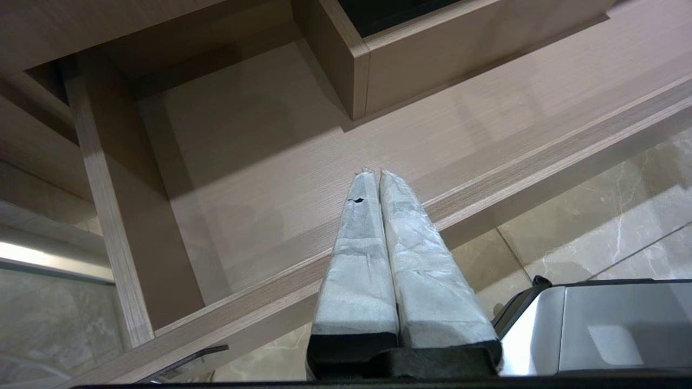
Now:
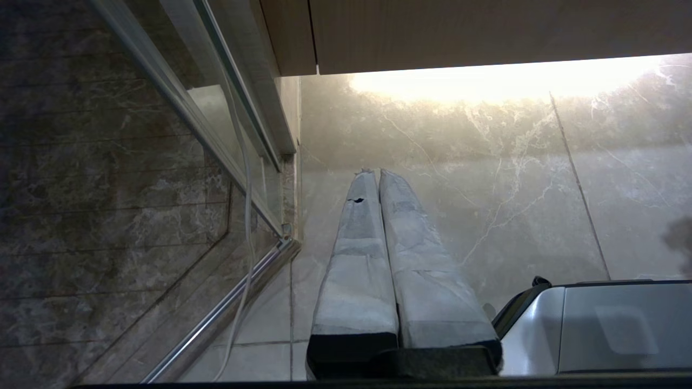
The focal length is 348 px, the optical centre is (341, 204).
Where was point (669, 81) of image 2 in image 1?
hidden
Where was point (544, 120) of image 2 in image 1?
hidden
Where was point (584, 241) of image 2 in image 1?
[488, 239]
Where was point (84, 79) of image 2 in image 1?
out of view
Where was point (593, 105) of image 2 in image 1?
hidden
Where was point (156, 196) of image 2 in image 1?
[30, 374]
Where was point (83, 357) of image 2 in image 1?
out of view
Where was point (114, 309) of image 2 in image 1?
out of view
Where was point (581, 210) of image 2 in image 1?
hidden
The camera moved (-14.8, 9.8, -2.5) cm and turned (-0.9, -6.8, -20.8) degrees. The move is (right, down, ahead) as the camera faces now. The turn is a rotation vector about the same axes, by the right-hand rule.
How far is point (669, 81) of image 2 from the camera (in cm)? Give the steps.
In image 1: hidden, so can't triangulate
Estimated depth ≈ 77.8 cm
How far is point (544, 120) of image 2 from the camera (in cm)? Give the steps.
In image 1: hidden, so can't triangulate
Estimated depth ≈ 75.0 cm
